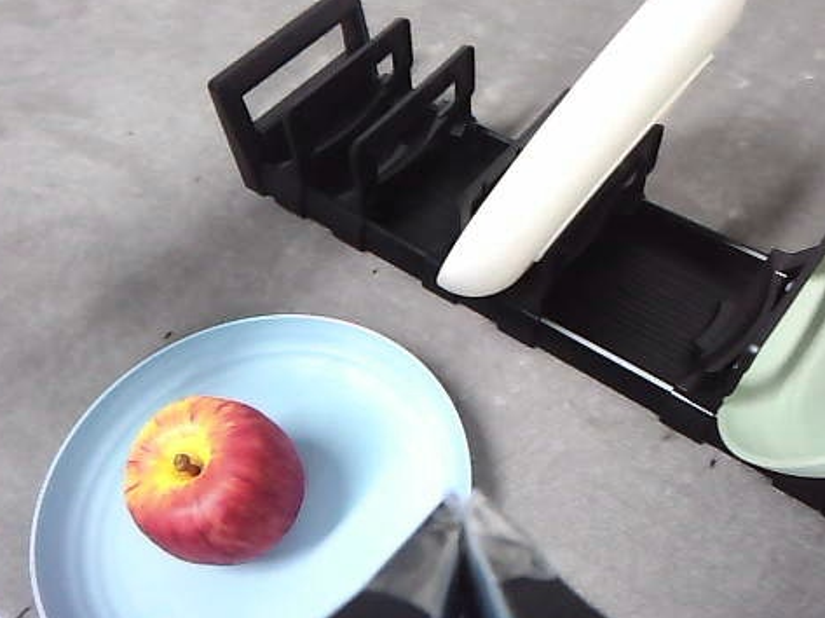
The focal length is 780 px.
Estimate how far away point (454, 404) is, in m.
0.41
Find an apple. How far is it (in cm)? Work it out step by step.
Pixel: (215, 479)
Opposite edges: (145, 425), (282, 539)
Span in the image = √((282 - 145)² + (539 - 425)²) = 178 px
Real span ≈ 7.5 cm
Distance = focal length · real span / span in the image = 780 · 7.5 / 178 = 32.9 cm
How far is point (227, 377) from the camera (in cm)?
41.5
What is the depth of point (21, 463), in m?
0.40
